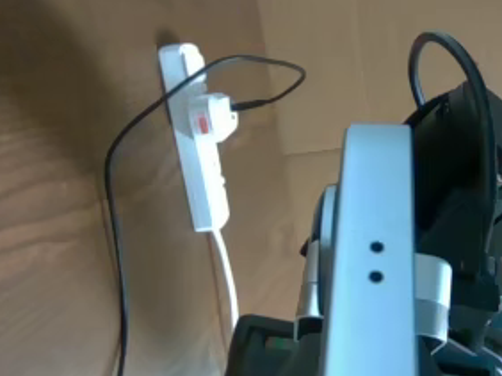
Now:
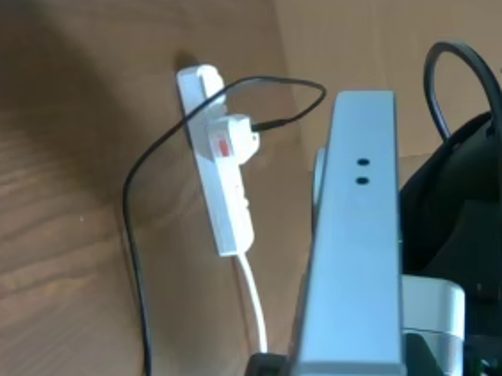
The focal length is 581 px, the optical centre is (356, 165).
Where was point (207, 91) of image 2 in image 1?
[188, 69]
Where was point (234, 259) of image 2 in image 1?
[209, 235]
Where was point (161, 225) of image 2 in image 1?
[139, 197]
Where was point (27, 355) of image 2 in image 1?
[10, 314]
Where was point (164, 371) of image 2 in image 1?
[139, 338]
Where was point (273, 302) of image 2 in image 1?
[245, 278]
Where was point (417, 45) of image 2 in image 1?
[396, 33]
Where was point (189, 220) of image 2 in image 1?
[166, 194]
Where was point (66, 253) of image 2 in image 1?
[49, 219]
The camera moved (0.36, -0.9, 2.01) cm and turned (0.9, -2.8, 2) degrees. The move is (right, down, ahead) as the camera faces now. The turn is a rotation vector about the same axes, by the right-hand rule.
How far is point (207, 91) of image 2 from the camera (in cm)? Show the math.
Match in image 1: (188, 69)
Lens distortion: small
Without the rotation = (188, 69) rotated by (-0.9, 2.8, -2) degrees = (216, 85)
Shift in x = 216 - 207 = 9 px, too small to triangulate
Estimated depth ~ 60.5 cm
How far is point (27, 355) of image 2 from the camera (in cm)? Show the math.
Match in image 1: (10, 314)
Lens distortion: small
Without the rotation = (10, 314) rotated by (-0.9, 2.8, -2) degrees = (51, 331)
Shift in x = 51 - 27 = 24 px
Pixels from centre = 51 - 356 = -305 px
Depth = (focal length * move right - pixels from centre * move ahead) / shift = (581 * 0.36 - (-305) * 2.01) / 24 = (209.16 - (-613.05)) / 24 = 822.21 / 24 = 34.3 cm
